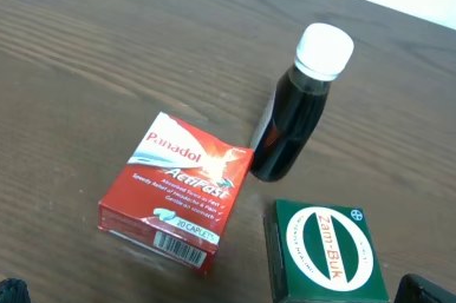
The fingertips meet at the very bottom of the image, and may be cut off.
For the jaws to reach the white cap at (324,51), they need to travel 2.7 inches to the right, 1.3 inches up and 6.1 inches forward.
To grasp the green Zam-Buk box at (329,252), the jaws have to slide right.
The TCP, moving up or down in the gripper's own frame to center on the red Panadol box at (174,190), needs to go 1.7 inches down.
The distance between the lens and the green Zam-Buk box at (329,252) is 9.1 inches.
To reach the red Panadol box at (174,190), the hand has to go left.
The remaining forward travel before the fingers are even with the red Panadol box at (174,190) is 5.0 inches.
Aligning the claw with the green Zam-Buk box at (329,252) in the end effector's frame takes 3.0 inches to the right and 3.1 inches down.
